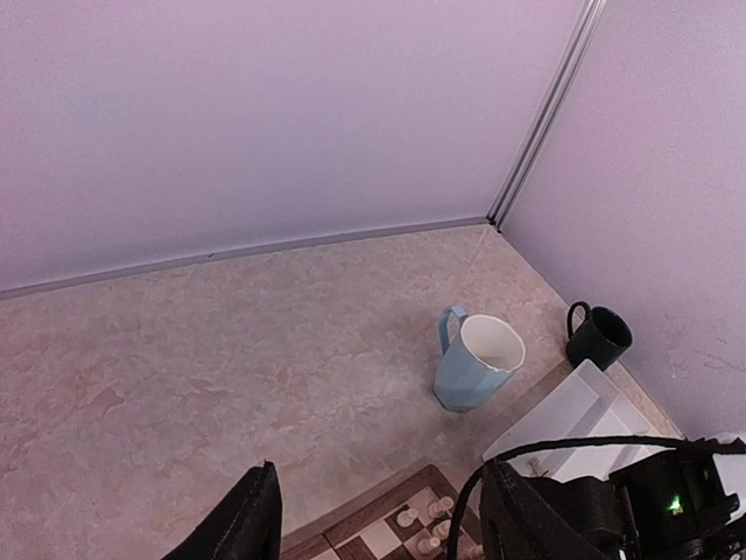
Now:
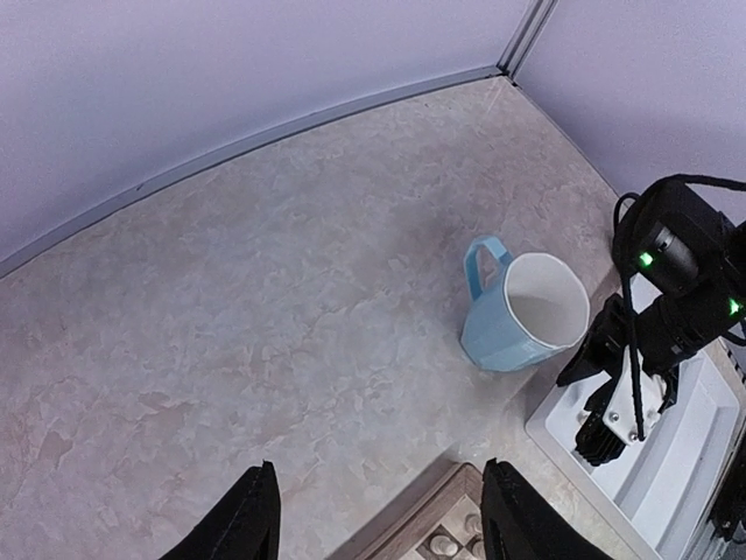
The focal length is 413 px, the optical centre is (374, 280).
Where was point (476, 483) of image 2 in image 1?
[439, 478]
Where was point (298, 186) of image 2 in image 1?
[327, 275]
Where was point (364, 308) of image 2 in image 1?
[364, 357]
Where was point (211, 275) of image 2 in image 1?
[258, 317]
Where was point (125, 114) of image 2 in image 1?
[219, 197]
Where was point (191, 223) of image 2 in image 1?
[248, 283]
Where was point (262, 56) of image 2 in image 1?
[315, 182]
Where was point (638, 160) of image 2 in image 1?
[595, 286]
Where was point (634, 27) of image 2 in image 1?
[589, 178]
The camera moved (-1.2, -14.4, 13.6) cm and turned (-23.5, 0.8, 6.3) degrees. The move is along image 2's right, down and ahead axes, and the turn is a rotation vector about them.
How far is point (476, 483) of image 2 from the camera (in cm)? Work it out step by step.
Match in image 1: (439, 478)
Lens distortion: too large to triangulate
Depth by eye: about 31.2 cm
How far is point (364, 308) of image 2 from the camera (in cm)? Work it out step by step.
Match in image 1: (364, 357)
Lens distortion: small
With the camera's turn undone = (364, 357) rotated by (23.5, -0.8, -6.3) degrees = (357, 186)
Shift in y = 186 - 308 = -122 px
Pixels from centre = 186 - 280 = -94 px
Depth = (focal length * move down - pixels from centre * move ahead) / shift = (413 * (-14.4) - (-94) * 13.6) / (-122) = (-5947.2 - (-1278.4)) / (-122) = -4668.8 / (-122) = 38.3 cm
